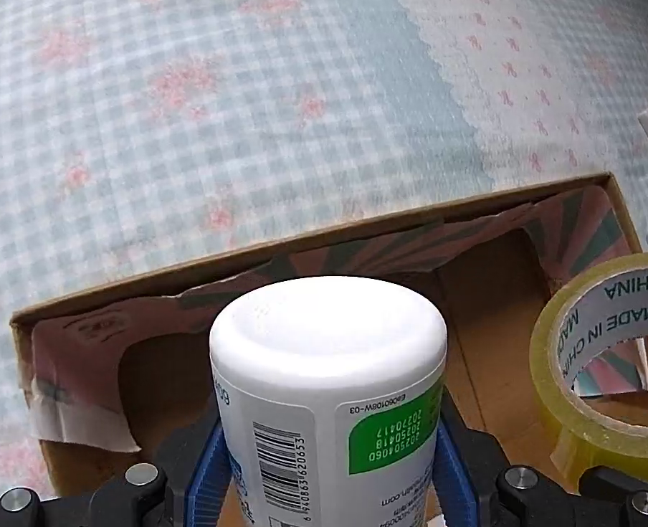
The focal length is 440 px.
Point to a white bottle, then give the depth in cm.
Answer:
(330, 416), 7.5 cm

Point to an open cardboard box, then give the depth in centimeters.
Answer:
[484,373], 27.8 centimeters

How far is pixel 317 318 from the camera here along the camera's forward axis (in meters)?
0.090

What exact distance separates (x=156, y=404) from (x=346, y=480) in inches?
7.03

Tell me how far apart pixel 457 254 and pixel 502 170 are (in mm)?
103

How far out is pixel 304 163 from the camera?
0.281 metres

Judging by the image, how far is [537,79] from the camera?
356 mm

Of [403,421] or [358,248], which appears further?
[358,248]

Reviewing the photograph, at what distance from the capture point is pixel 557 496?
2.59 inches

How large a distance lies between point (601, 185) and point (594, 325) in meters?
0.116

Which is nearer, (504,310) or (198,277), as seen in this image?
(198,277)

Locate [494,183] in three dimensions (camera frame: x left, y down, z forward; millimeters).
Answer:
(-130, -62, 317)

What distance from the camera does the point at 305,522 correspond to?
8.4 cm

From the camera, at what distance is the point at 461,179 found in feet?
1.014

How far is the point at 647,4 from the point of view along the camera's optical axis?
0.485 metres

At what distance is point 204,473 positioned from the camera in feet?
0.263

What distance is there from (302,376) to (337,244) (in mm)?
114

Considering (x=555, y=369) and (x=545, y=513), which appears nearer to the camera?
(x=545, y=513)

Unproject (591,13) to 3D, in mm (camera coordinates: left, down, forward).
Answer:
(-334, -321, 419)
